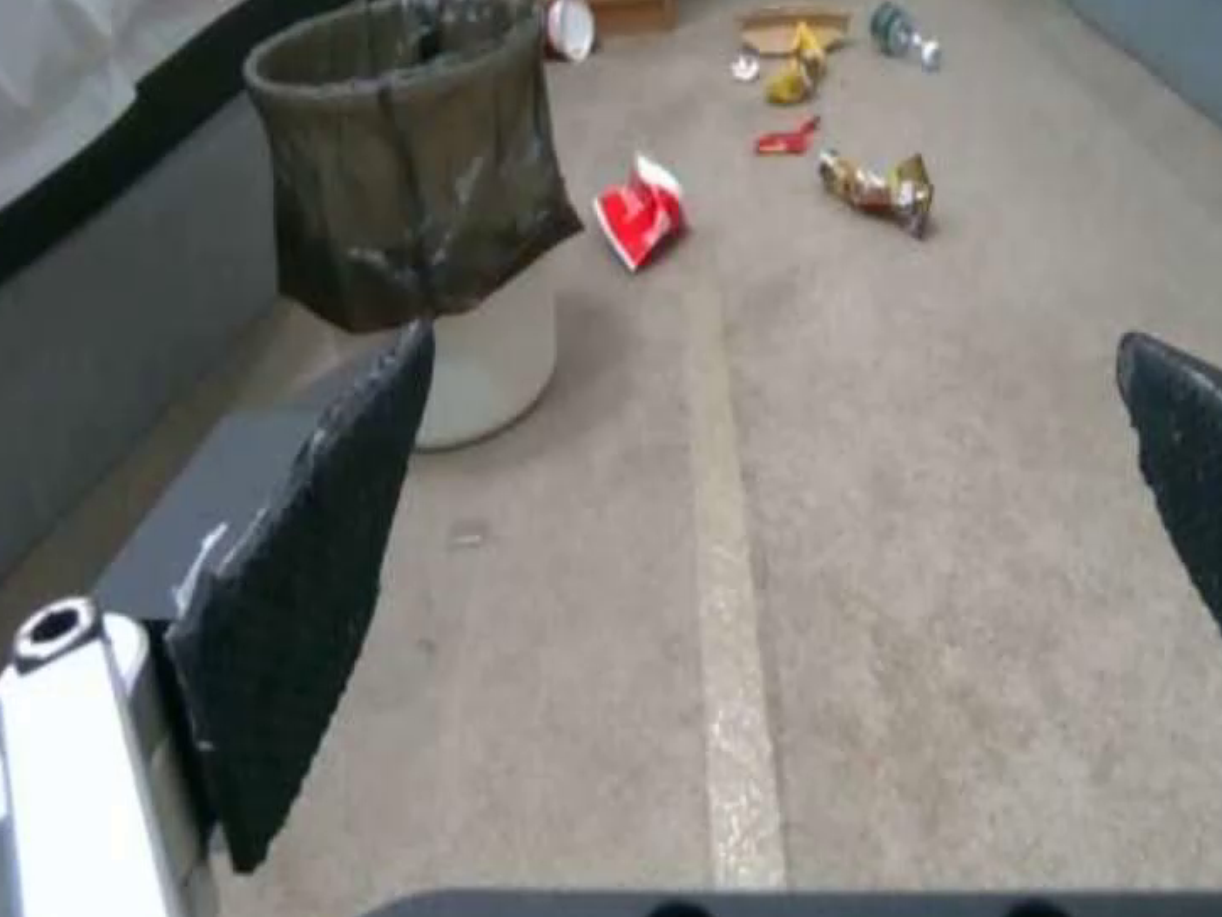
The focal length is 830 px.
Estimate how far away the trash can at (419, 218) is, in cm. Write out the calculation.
Actual span ≈ 24.1 cm
Edges: (277, 246), (564, 191)
Apparent span = sqrt((564 - 277)^2 + (246 - 191)^2) = 292 px
Depth = focal length * actual span / apparent span = 830 * 24.1 / 292 = 68.5 cm
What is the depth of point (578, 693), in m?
0.533
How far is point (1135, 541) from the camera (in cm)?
58.2
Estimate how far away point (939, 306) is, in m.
0.842
